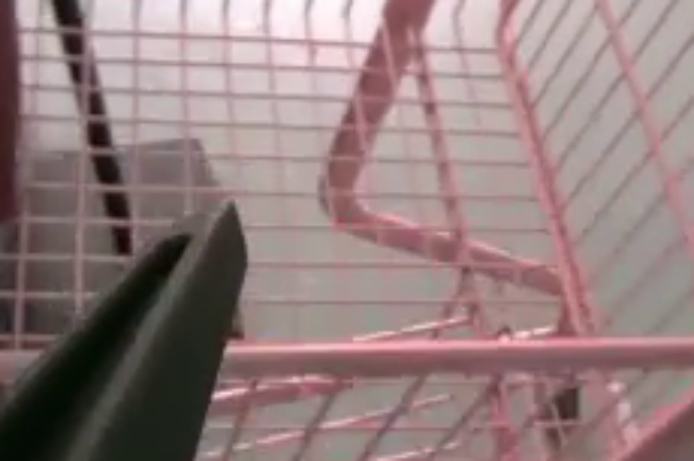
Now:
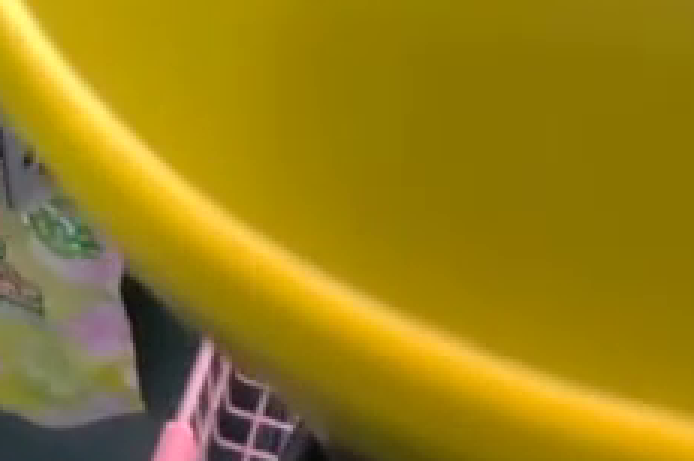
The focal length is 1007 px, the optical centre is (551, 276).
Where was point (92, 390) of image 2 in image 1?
out of view
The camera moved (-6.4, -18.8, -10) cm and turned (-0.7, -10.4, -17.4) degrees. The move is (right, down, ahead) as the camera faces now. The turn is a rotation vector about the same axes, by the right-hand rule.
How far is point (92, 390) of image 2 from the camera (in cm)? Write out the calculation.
Match in image 1: out of view, so can't triangulate
Estimated depth ≈ 61.9 cm
